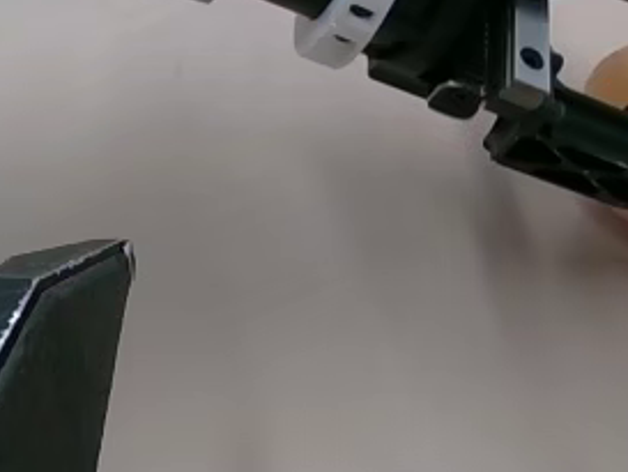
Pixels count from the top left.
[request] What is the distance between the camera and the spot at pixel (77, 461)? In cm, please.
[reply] Looks like 8 cm.
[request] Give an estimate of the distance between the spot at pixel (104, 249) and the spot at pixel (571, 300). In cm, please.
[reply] Somewhere around 18 cm.
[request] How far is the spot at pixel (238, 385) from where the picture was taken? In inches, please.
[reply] About 9 in from the camera.
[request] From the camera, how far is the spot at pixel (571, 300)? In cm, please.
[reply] Looks like 24 cm.
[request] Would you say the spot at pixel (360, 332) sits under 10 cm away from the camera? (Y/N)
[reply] N.
